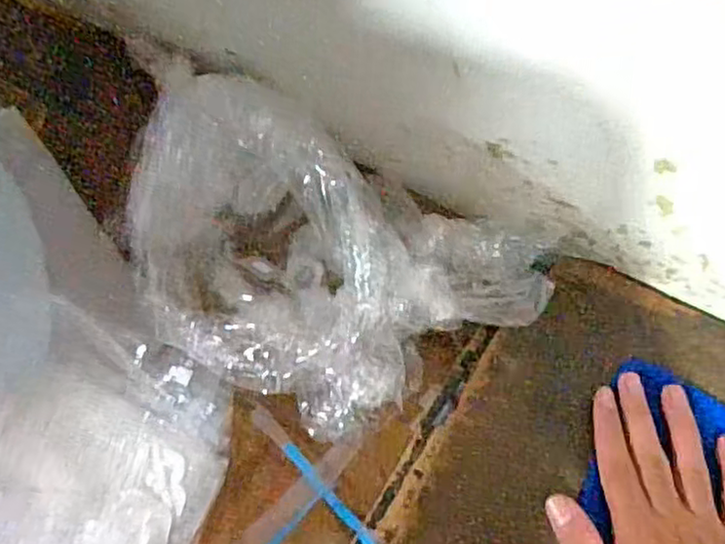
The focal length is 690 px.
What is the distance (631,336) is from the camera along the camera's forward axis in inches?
18.46

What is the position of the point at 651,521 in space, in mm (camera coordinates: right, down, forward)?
(167, 144, 400)

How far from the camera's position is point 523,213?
0.480 meters

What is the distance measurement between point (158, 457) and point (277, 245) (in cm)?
16.1

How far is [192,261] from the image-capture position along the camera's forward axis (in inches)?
17.49

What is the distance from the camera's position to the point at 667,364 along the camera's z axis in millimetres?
464

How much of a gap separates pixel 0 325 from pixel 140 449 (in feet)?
0.387

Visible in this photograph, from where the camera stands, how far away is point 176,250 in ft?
1.436

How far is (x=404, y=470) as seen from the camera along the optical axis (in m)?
0.448

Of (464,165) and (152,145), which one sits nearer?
(152,145)

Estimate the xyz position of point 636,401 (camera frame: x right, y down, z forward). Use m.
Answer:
(0.174, 0.082, 0.439)

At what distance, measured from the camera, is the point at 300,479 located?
45.0 cm

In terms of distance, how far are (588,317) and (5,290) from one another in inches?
15.00

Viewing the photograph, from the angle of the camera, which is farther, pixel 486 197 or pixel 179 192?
pixel 486 197

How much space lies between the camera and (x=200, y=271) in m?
0.447

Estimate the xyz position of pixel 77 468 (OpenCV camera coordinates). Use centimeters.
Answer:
(-17.7, 12.2, 42.9)

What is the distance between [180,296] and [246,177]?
9.7 cm

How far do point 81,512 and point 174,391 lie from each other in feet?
0.293

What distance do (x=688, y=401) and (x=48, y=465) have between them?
40.7 centimetres

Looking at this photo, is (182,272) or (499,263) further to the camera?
(499,263)

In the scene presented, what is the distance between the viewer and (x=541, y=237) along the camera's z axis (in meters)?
0.481
